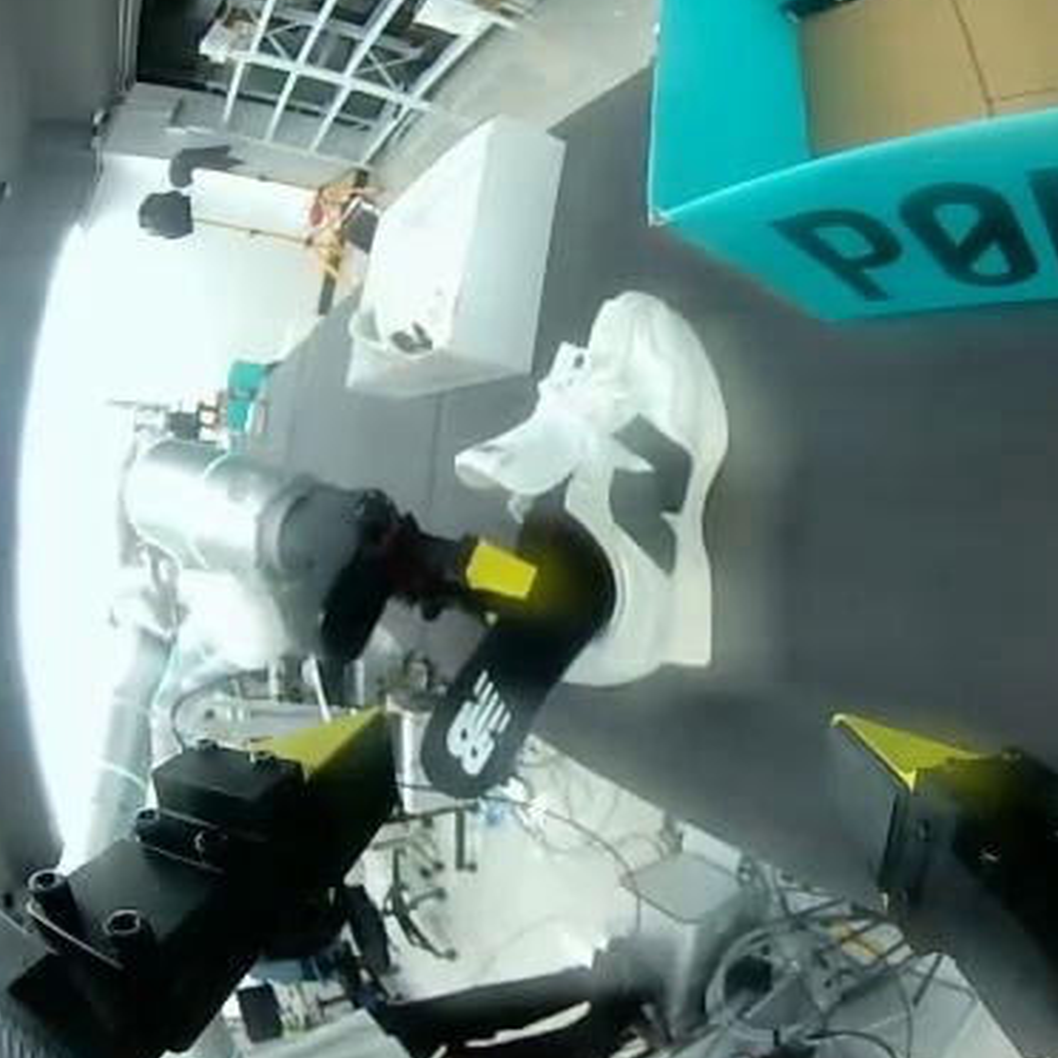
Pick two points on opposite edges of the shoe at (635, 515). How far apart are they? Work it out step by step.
Physical size ≈ 23.9 cm
Opposite edges: (555, 362), (710, 659)
Size in the image = √((710 - 555)² + (659 - 362)²) = 335 px
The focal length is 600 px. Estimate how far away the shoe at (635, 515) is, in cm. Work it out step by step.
Distance = focal length · physical size / size in the image = 600 · 23.9 / 335 = 42.8 cm
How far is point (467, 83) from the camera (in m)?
3.057
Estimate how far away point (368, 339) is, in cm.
77.3
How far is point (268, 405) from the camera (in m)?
2.236
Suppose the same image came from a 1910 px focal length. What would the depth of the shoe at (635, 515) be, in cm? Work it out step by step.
Distance = focal length · physical size / size in the image = 1910 · 23.9 / 335 = 136.3 cm
